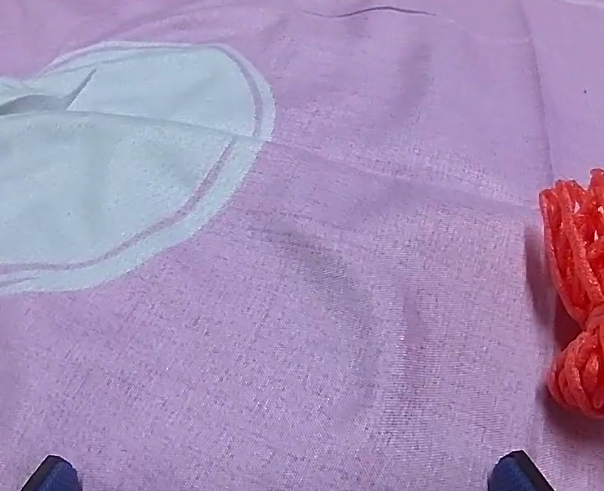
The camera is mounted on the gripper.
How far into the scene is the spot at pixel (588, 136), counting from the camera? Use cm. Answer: Approximately 19 cm.
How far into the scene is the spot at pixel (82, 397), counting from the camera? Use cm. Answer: Approximately 11 cm.
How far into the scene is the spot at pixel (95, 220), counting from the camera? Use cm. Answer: Approximately 15 cm.
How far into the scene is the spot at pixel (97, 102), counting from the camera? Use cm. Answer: Approximately 19 cm.
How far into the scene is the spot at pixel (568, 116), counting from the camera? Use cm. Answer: Approximately 19 cm.
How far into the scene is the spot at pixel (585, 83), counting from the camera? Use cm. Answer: Approximately 22 cm.
